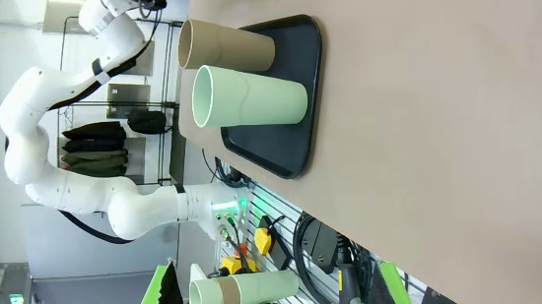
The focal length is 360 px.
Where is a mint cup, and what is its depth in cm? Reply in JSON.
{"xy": [231, 97], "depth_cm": 46.0}
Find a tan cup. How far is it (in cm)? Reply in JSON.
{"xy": [207, 43], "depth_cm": 54.1}
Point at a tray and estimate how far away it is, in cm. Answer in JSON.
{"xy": [279, 149], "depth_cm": 61.1}
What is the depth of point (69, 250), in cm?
419.9
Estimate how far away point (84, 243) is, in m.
4.280
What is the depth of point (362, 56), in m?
0.429
